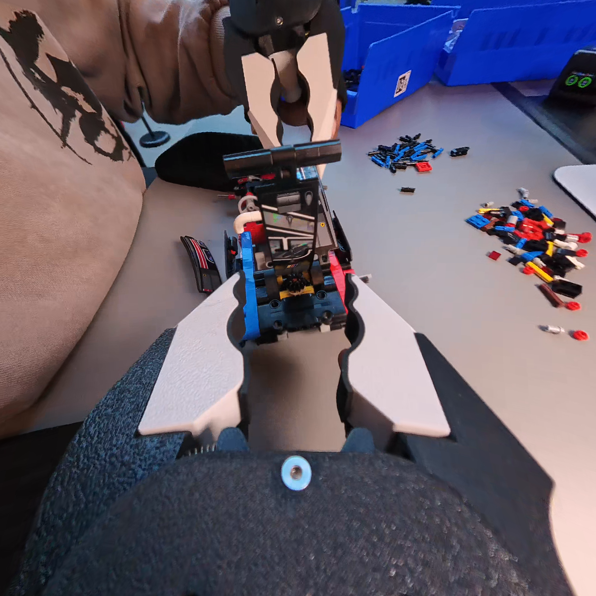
further back: the spot at (309,243) or the spot at (288,43): The spot at (288,43).
front-most of the spot at (368,329), the spot at (544,100): The spot at (368,329).
the spot at (357,42) distance from viewpoint: 559 mm.
